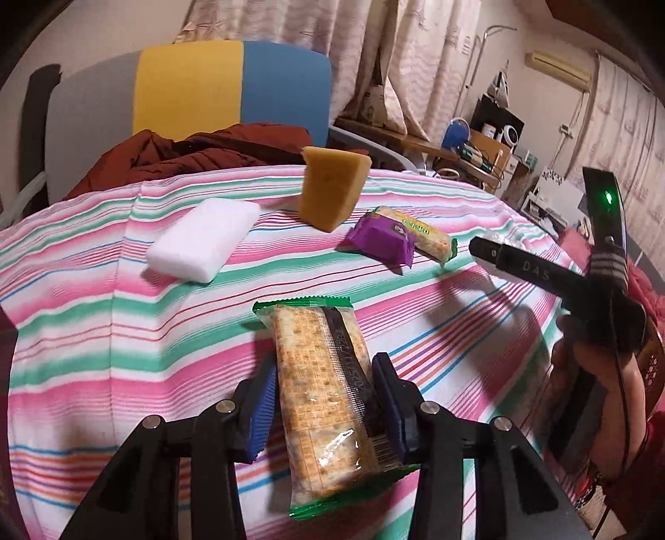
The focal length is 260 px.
If the robot picked up the striped cloth seen at (x=119, y=342), which way would it have to carry it in the image to reach the purple sachet seen at (x=379, y=237), down or up?
1. down
2. up
Answer: 2.
Which direction on screen, down or up, brings the cracker packet seen at (x=343, y=460) to the purple sachet seen at (x=379, y=237)?
1. up
2. down
Answer: 1.
Taking the white block seen at (x=202, y=241) as the fixed target, in which direction, right or left, must the cracker packet seen at (x=343, y=460) travel within the frame?
1. left
2. right
Answer: 1.
With respect to the purple sachet seen at (x=379, y=237), where is the cracker packet seen at (x=343, y=460) in depth from the camera: farther or closer?
1. farther
2. closer
Answer: 2.
To end up at the white block seen at (x=202, y=241), should the purple sachet seen at (x=379, y=237) be nudged left or right?
1. right
2. left
Answer: 2.
Up or down in the image: which way must the cracker packet seen at (x=343, y=460) move to reach the white block seen at (x=202, y=241)?
1. up
2. down
Answer: 1.
camera-relative depth of the striped cloth seen at (x=119, y=342) versus the purple sachet seen at (x=379, y=237): farther or closer?
1. farther
2. closer
Answer: 2.
